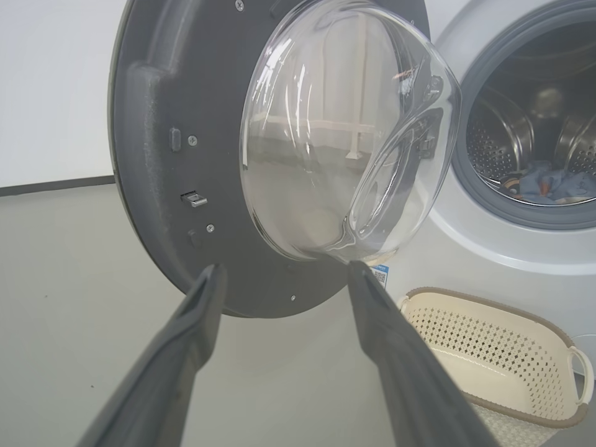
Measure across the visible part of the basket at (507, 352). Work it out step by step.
True size ≈ 24.2 cm
Edges: (464, 294), (563, 428)
Size in the image = sqrt((563 - 464)^2 + (428 - 294)^2) = 167 px
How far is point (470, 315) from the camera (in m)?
0.57
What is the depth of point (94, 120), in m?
1.25
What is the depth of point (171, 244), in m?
0.24
